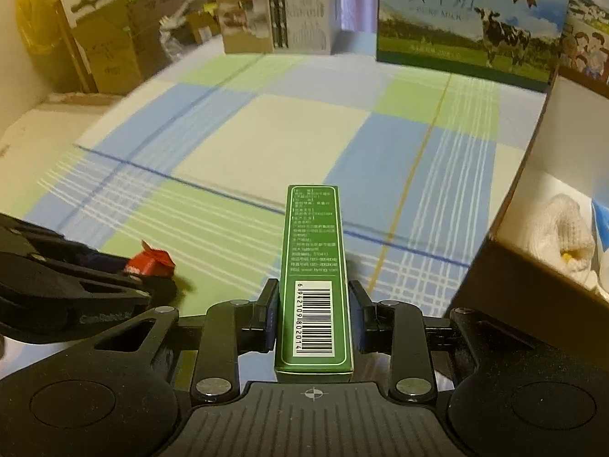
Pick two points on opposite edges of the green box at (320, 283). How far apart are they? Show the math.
Physical size ~ 2.6 cm
Opposite edges: (280, 283), (347, 283)
Size in pixels = 347 - 280 = 67 px
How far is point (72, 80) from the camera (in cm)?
112.2
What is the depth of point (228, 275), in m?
0.23
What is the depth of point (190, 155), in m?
0.33
